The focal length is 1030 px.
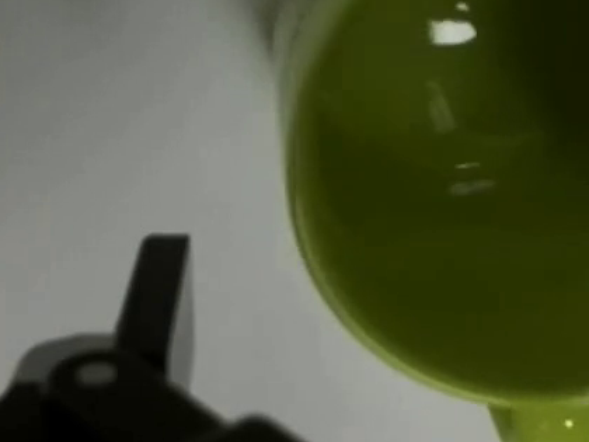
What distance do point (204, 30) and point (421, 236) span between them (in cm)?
7.0

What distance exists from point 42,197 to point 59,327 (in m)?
0.038

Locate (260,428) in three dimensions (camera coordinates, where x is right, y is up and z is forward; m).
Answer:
(-0.003, -0.020, 0.100)

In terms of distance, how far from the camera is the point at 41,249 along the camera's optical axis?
0.260 meters

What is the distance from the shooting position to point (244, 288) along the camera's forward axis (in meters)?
0.268

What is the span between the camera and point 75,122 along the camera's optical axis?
0.246 metres

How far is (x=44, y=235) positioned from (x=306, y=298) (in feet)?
0.227

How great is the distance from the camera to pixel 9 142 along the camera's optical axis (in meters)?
0.247

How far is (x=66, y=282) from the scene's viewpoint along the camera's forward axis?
26.5 centimetres

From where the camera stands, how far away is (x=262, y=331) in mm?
275

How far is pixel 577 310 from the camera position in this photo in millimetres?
193

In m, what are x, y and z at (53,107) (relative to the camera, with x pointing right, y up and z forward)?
(-0.058, 0.027, 0.244)

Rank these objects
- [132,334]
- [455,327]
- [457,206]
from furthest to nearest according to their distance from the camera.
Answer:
[457,206] → [455,327] → [132,334]

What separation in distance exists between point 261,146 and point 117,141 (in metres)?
0.035

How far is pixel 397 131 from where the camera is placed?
0.244m

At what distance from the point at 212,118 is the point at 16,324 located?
0.077m

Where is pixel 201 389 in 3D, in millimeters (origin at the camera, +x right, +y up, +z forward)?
(-25, -45, 281)

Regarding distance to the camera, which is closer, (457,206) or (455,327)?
(455,327)

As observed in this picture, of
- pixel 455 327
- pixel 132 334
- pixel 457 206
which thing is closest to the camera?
pixel 132 334

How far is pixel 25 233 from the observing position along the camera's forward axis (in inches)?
10.16

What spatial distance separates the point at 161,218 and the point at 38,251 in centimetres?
3.3

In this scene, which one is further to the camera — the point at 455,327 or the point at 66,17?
the point at 66,17
